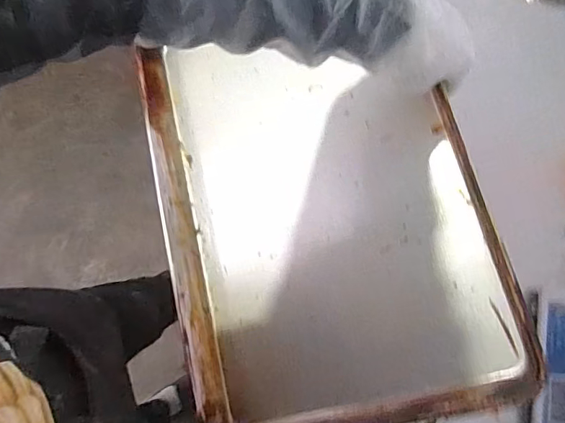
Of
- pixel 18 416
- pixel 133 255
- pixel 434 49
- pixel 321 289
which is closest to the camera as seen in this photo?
pixel 18 416

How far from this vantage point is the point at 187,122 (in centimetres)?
71.1

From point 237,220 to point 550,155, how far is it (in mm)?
718

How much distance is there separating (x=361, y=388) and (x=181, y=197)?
358mm

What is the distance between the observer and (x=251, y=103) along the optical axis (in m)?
0.657

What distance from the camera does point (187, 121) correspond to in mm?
710

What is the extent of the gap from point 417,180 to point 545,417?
0.380 meters

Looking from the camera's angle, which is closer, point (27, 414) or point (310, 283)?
point (27, 414)

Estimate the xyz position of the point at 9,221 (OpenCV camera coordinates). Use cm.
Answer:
(-87.3, 2.6, 162.6)

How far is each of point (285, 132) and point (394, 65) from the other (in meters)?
0.235

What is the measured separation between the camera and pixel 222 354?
2.101 feet

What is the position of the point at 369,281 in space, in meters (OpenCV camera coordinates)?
(0.102, 0.081, 0.548)

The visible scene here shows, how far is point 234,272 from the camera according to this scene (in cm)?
64.8

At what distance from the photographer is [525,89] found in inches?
36.96

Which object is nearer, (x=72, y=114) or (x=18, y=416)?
(x=18, y=416)

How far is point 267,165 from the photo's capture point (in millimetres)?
645

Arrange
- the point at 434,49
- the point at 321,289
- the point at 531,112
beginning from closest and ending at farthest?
the point at 434,49 < the point at 321,289 < the point at 531,112

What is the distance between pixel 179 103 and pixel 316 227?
297 mm

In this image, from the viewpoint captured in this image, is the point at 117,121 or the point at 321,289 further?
the point at 117,121

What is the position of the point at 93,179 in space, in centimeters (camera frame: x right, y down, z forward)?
(-63.1, -11.3, 165.9)

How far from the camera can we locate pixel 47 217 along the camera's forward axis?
1631 mm

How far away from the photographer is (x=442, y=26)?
404 millimetres

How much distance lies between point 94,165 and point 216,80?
1115 mm
